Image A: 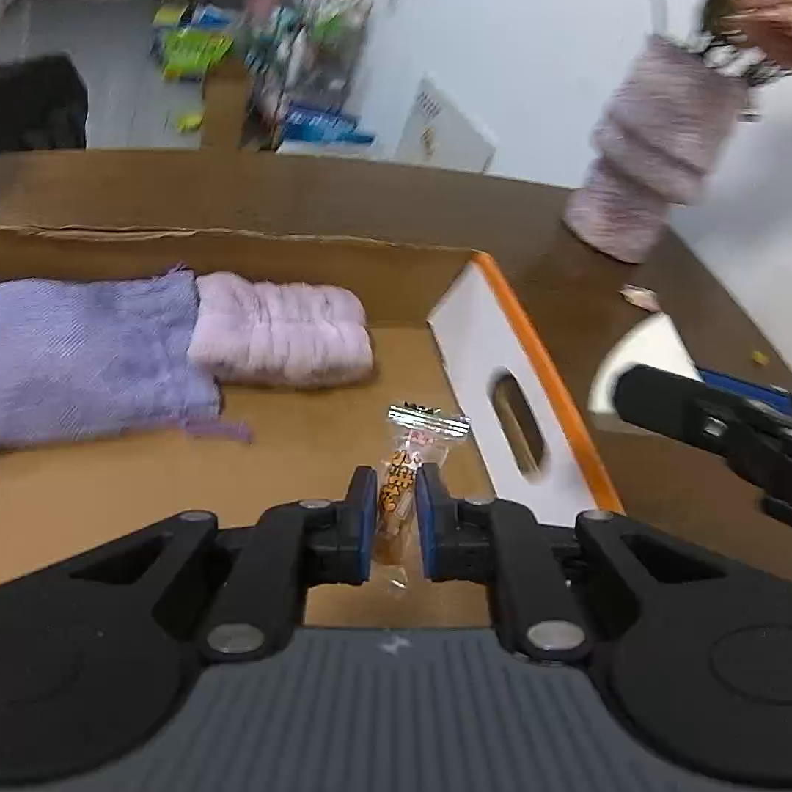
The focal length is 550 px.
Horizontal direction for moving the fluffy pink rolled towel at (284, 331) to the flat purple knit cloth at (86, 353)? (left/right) left
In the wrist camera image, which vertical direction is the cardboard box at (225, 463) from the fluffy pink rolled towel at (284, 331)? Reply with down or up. down
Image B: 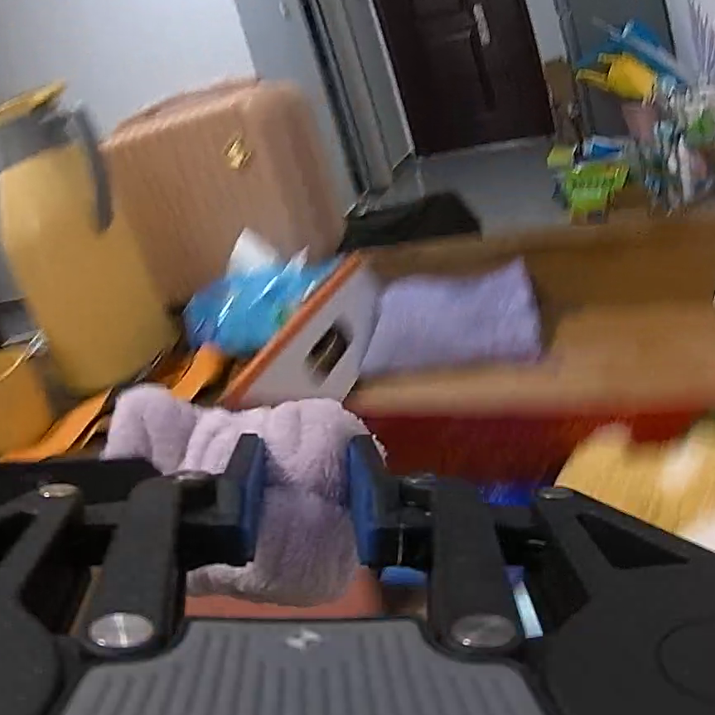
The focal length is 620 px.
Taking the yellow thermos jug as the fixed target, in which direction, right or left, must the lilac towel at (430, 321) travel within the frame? left
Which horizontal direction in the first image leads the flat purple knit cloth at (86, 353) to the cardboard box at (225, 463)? right
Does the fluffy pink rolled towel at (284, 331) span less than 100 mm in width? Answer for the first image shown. yes
